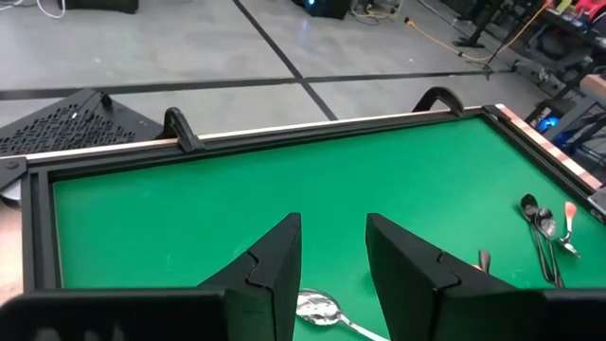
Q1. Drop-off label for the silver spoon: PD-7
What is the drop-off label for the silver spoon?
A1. The drop-off label for the silver spoon is PD-7.

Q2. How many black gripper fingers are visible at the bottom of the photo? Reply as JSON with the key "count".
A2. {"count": 2}

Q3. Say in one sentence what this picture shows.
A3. A black gripper is held over a green surface with a dark frame, with spoons and other utensils lying on it.

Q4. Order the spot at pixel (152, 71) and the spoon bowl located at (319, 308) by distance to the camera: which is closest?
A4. The spoon bowl located at (319, 308)

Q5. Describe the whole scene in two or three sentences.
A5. A flat green work surface edged with a black frame fills most of the view, with a silver spoon near the gripper and a small group of utensils towards the right. Beyond it is a grey floor crossed by dark lines. Cables and assorted equipment can be seen in the background.

